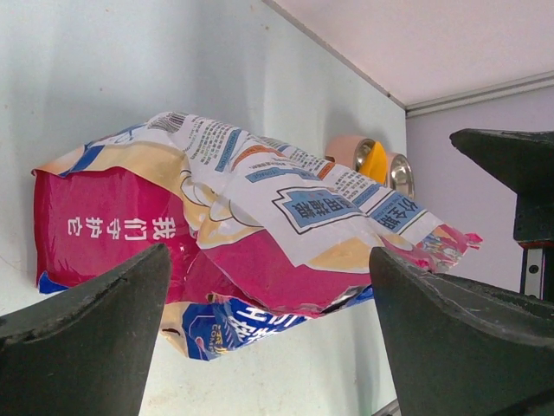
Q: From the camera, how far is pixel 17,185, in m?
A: 0.305 metres
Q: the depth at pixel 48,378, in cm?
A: 6.9 centimetres
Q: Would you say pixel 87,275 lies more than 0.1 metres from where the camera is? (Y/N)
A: Y
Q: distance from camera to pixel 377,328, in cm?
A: 79.9 centimetres
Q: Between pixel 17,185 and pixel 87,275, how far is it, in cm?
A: 10.2 centimetres
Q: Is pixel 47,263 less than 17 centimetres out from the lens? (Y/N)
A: N
